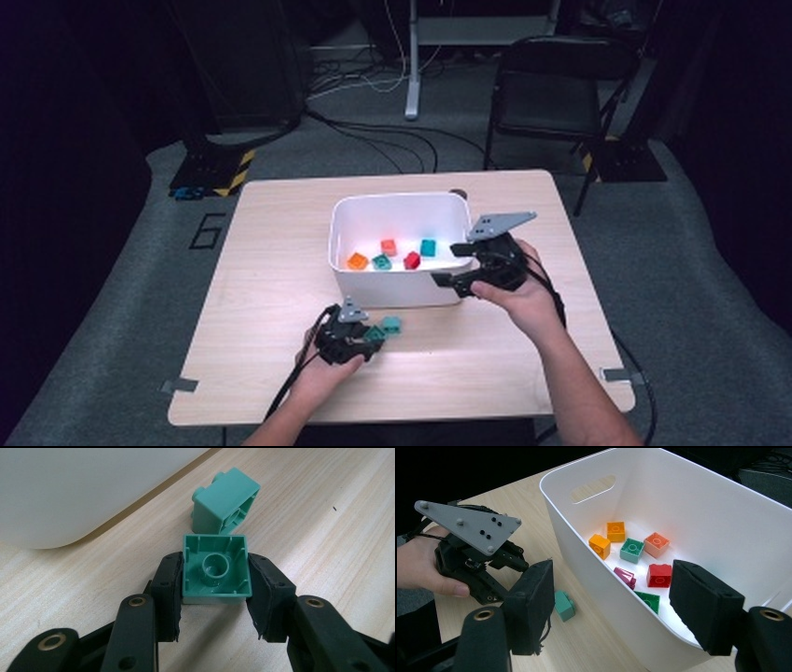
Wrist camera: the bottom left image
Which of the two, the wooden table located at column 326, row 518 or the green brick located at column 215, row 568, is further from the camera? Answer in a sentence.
Looking at the wooden table located at column 326, row 518 and the green brick located at column 215, row 568, the one further back is the wooden table.
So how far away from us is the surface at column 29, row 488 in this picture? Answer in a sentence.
The distance between the lens and the surface at column 29, row 488 is 7.0 cm.
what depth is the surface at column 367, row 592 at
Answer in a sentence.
Relative to the camera, the surface at column 367, row 592 sits at a depth of 12.1 cm.
